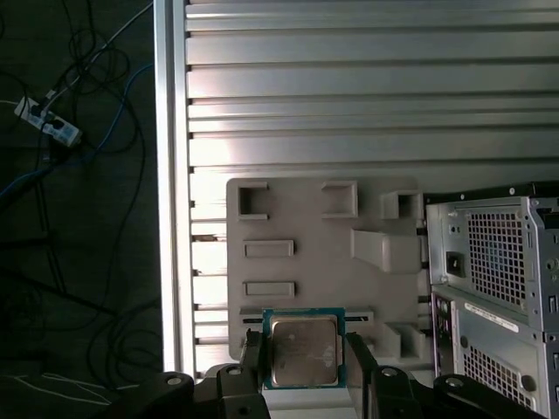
Length of the straight line joining the cpu at (301, 347) and the spot at pixel (348, 305)? (Unit: cm) A rough figure will do. Leave out the unit.
Answer:
25
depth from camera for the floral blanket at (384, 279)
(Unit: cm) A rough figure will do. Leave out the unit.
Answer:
Not in view
Compared with the spot at pixel (477, 198), is the spot at pixel (458, 96) farther from the camera? Reply YES or NO.
Answer:
YES
delta depth the grey holder tray at (305, 217) vs the spot at pixel (279, 345)? (Unit: cm) A rough figure will do. Leave out the unit.
Answer:
24
Which one is less deep in the scene, the spot at pixel (151, 235) or the spot at pixel (498, 197)?
Answer:
spot at pixel (498, 197)
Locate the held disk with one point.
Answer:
No held disk in view
